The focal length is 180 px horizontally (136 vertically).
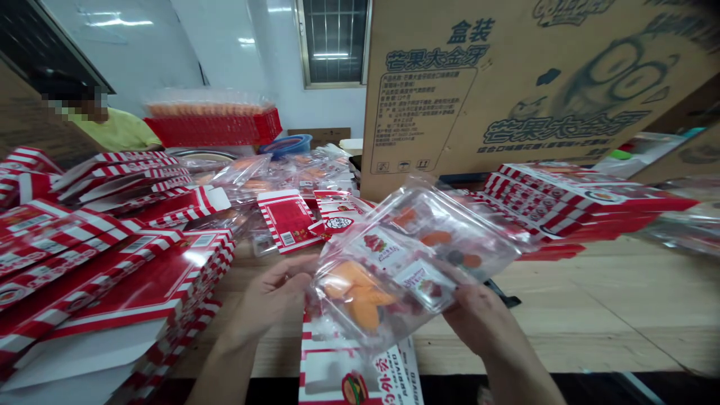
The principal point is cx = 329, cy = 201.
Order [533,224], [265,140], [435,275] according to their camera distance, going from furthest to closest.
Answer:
[265,140]
[533,224]
[435,275]

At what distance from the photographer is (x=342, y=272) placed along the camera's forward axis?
0.19 metres

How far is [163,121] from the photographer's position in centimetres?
67.2

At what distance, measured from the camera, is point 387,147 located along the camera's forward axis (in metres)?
0.45

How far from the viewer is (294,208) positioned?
499mm

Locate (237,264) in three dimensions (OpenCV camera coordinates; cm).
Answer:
(-23.0, 21.0, 44.2)

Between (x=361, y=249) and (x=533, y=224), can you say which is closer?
(x=361, y=249)

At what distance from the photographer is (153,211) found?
422 millimetres

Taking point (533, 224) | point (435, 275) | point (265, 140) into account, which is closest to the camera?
point (435, 275)

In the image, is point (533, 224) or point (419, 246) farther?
point (533, 224)

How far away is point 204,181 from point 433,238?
0.67m

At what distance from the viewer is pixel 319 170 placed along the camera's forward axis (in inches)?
28.36

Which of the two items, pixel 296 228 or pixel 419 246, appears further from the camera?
pixel 296 228

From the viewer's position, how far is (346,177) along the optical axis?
74.2cm

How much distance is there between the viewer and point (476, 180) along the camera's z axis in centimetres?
54.3

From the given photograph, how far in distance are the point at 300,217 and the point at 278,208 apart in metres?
0.07

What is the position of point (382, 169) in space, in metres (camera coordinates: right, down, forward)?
(0.147, -0.116, 0.494)

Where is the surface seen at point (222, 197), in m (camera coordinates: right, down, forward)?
(-0.290, -0.014, 0.477)

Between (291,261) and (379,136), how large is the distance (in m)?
0.40

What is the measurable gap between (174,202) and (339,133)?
183.1 cm

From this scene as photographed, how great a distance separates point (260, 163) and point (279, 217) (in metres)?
0.28

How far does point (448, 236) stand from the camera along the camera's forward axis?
0.589 feet

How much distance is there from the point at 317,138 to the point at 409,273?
2120 millimetres
